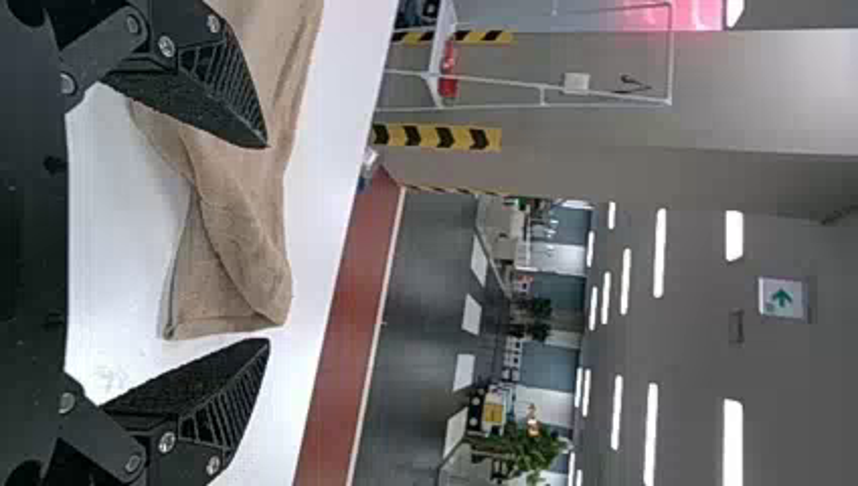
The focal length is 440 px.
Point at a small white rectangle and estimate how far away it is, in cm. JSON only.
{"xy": [782, 292], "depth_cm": 266.5}
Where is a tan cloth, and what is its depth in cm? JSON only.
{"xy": [231, 298], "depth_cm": 41.4}
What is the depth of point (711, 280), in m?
4.275
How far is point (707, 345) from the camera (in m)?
4.180
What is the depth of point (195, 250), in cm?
37.8
